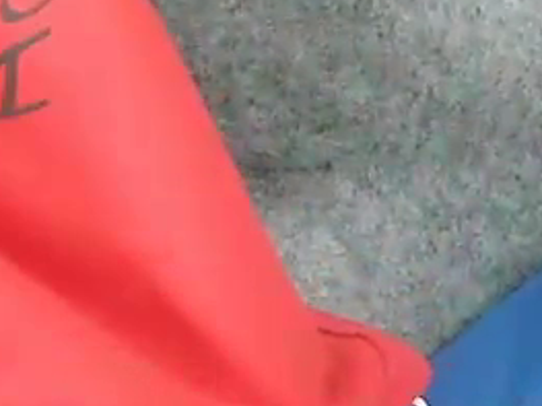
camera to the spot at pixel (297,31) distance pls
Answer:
27.1 cm.
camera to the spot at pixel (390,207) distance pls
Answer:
27.5 cm.
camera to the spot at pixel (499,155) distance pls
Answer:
27.9 cm.
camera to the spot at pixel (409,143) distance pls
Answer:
27.5 cm.
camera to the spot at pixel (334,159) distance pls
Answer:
27.3 cm.
